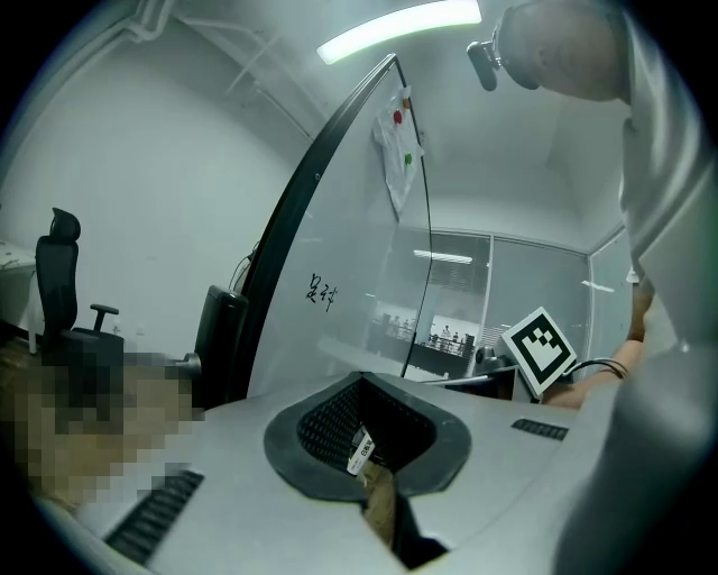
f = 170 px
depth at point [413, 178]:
39.4 cm
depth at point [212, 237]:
137.7 cm
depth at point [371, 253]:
26.4 cm
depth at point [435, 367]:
160.1 cm
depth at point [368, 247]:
24.9 cm
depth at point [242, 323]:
9.0 cm
